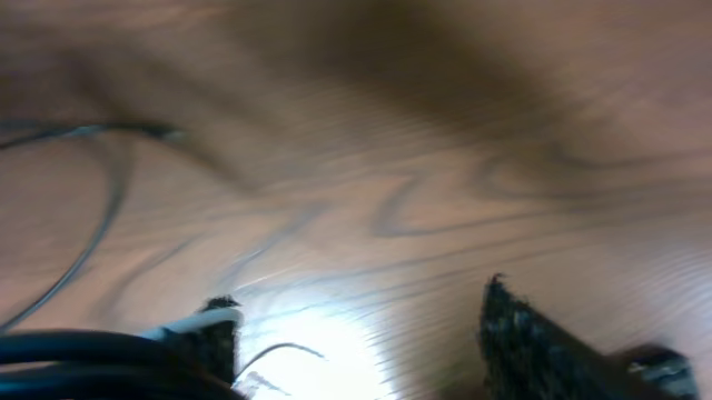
**Question:** Determine the distance from the surface at (695, 241) to the surface at (417, 173). [mm] Just the number.
**Answer:** 264

**Question:** Would you say the surface at (695, 241) sits under 200 millimeters away from the camera?
**Answer:** No

**Question:** Say whether the surface at (164, 38) is located less than 220 millimeters from the camera that shot this.
**Answer:** No

**Question:** I want to know how far the surface at (340, 185) is from the camera. [mm] Just the number.
**Answer:** 306

